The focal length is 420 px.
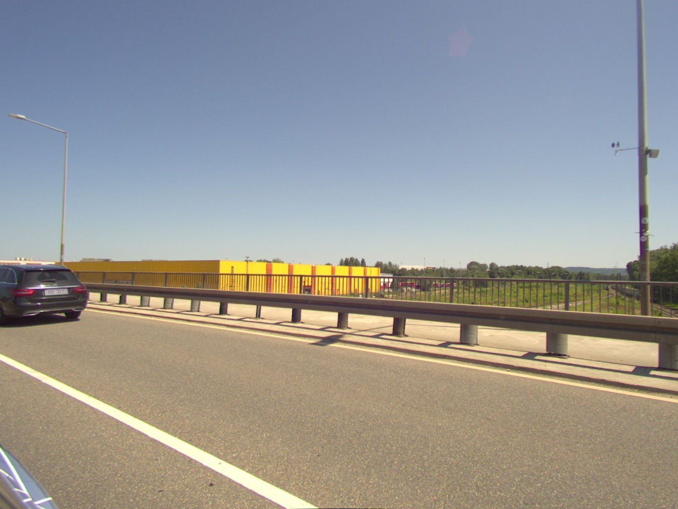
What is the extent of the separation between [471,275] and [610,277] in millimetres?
2761

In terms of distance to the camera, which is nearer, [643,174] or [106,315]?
[643,174]

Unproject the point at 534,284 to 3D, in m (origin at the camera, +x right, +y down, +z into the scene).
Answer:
(4.12, 0.62, 8.85)

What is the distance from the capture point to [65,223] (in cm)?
2357

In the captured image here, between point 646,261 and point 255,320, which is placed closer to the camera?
point 646,261

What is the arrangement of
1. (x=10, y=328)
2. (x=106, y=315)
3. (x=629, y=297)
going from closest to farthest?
(x=629, y=297) → (x=10, y=328) → (x=106, y=315)

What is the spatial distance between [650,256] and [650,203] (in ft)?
3.14

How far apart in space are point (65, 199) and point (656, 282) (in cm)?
2630

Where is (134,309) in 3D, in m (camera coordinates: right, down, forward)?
(-6.06, 1.59, 12.61)

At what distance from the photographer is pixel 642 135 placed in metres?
7.84

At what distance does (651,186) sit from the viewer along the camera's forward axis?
779cm

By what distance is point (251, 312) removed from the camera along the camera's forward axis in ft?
37.4

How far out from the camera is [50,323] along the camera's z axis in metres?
10.3

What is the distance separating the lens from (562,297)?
8.42 metres

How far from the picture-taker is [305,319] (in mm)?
9796

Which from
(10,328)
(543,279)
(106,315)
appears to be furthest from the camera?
(106,315)

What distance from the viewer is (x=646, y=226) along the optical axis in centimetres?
772

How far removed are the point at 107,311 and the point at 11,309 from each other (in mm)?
3186

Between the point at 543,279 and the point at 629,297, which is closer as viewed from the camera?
the point at 629,297

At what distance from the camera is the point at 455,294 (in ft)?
32.6

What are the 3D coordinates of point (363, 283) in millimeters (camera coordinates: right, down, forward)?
(665, 759, 11486)

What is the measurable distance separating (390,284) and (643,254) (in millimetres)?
5476

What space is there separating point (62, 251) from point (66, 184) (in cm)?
359
